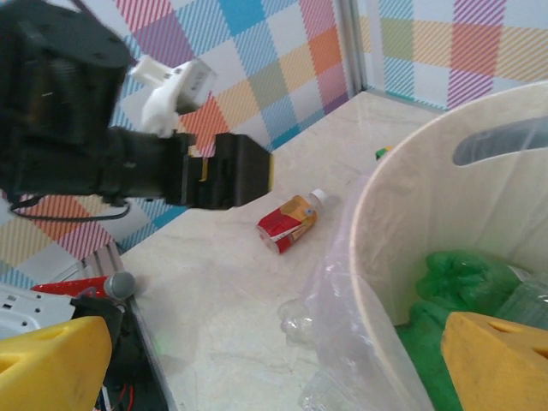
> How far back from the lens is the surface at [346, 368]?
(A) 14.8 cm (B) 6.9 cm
A
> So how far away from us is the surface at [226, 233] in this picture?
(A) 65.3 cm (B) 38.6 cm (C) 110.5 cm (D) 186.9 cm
A
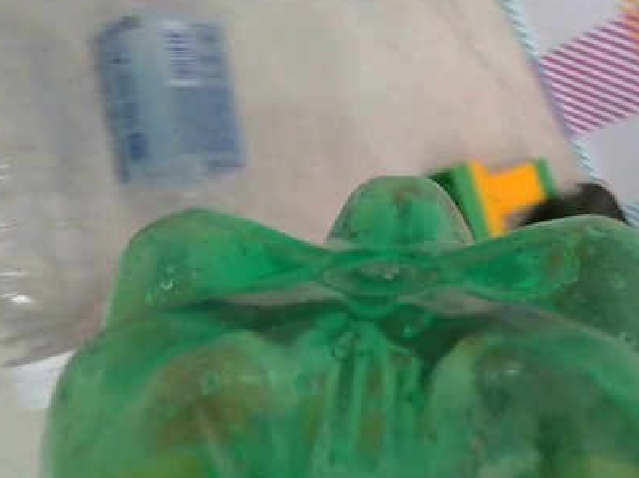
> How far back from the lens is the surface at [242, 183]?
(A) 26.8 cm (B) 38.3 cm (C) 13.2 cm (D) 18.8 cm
B
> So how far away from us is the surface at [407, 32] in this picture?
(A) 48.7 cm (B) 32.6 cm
A
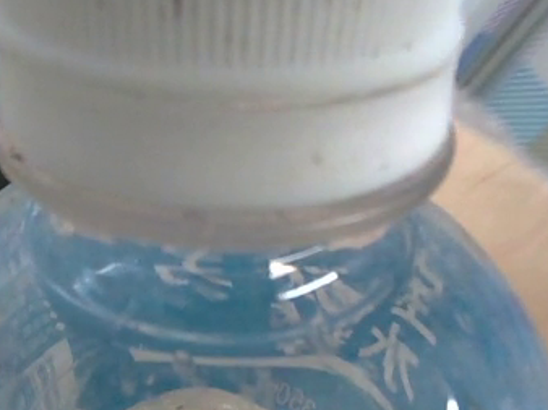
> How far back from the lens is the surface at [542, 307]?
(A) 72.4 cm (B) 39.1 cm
B
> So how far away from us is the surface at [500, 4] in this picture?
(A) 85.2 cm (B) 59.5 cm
A
